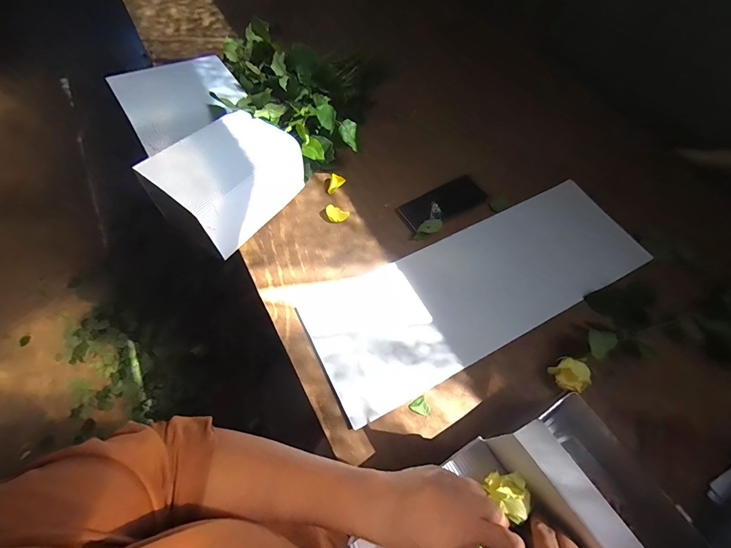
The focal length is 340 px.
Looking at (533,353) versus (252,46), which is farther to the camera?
(252,46)

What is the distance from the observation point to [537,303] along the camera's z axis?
60.1 centimetres

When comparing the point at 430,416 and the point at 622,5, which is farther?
the point at 622,5

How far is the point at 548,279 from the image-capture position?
60.4 centimetres

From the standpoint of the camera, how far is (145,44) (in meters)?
0.897

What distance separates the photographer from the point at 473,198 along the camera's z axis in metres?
0.655

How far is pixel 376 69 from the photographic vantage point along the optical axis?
0.752 meters

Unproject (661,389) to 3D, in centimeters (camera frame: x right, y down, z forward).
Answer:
(43.2, 16.8, 49.7)

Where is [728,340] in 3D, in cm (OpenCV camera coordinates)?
(55.5, 10.3, 52.2)

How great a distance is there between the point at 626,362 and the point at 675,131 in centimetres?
63.7

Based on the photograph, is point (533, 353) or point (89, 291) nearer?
point (533, 353)

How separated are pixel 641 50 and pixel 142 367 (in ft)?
6.161

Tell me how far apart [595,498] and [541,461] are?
4.5 cm

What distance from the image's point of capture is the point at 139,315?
1.482 metres

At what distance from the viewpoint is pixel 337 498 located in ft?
0.898

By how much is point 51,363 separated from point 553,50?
2.173m

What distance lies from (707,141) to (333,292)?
0.909m

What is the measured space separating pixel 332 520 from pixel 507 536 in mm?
146

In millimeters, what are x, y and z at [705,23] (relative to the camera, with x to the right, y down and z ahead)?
(715, -527, 719)

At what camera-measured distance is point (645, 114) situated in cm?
81.9

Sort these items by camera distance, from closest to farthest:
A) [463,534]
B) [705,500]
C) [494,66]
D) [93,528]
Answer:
[93,528] → [463,534] → [705,500] → [494,66]

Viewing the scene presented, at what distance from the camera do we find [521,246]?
62.5 centimetres

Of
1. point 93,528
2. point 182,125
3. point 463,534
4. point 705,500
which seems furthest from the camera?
point 182,125
